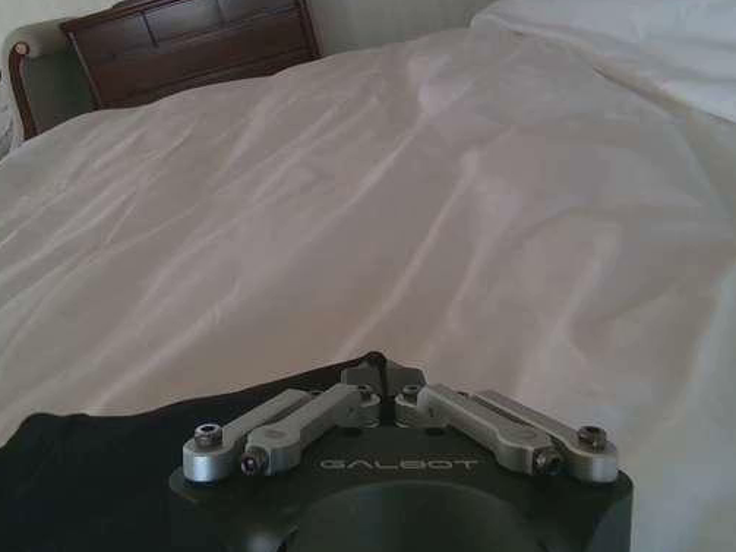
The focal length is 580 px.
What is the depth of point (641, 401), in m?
0.26
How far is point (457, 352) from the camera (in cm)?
33.7
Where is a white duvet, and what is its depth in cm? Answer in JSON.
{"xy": [483, 205], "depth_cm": 47.3}
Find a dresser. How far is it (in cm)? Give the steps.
Location: (233, 25)
Edges: (84, 70), (306, 6)
Size in pixels = sqrt((306 - 84)**2 + (70 - 6)**2) = 231 px
True size ~ 111.6 cm
Distance from the camera = focal length * true size / size in pixels = 580 * 111.6 / 231 = 280.2 cm
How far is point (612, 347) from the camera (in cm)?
29.6
